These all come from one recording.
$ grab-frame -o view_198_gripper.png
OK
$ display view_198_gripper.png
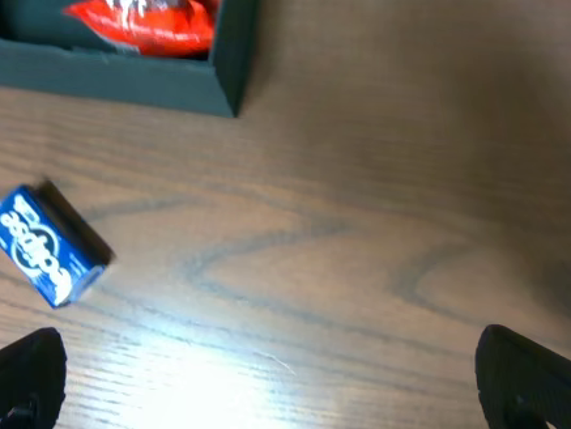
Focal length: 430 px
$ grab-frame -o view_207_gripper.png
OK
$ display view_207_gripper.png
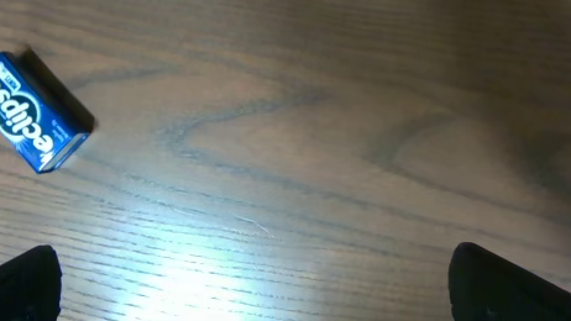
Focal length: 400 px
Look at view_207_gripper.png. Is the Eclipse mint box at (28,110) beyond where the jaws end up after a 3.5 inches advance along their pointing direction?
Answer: Yes.
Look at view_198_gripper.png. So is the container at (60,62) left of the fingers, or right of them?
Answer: left
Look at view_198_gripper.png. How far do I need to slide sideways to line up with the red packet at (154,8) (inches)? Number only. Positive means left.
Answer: +2.5
